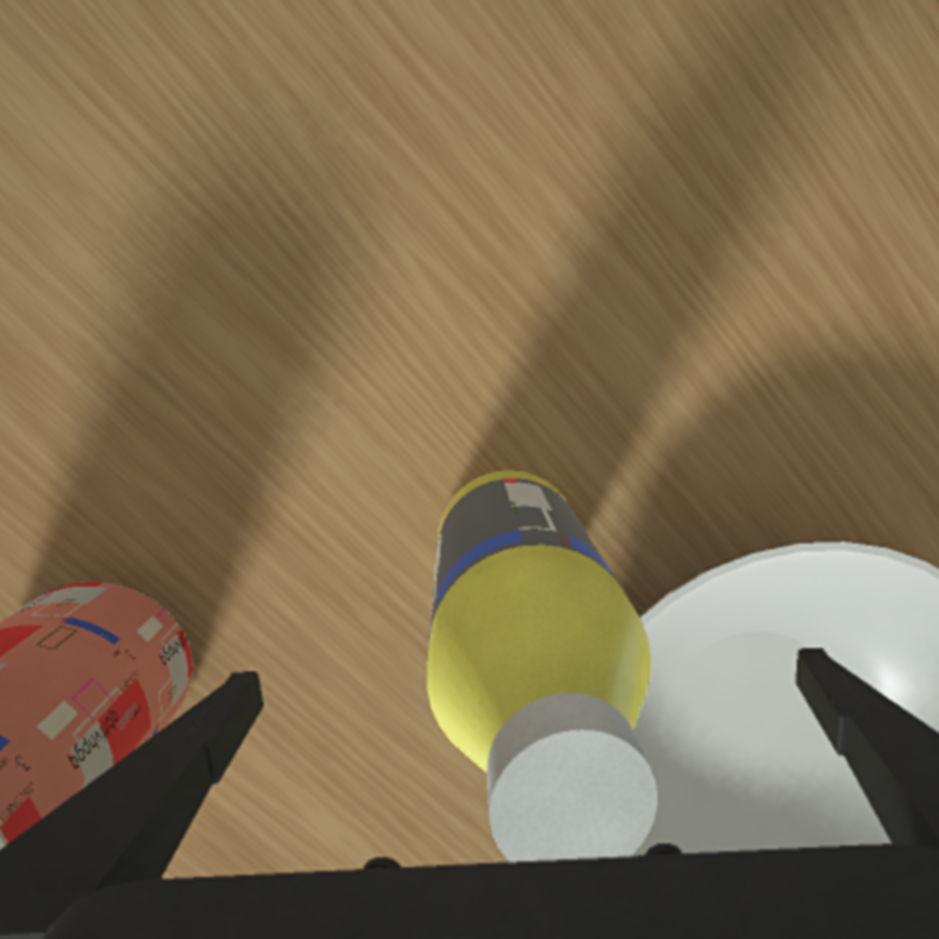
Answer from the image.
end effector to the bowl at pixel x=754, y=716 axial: 13.8 cm
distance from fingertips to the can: 14.3 cm
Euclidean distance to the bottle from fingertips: 0.3 cm
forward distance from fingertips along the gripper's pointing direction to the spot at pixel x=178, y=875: 11.1 cm
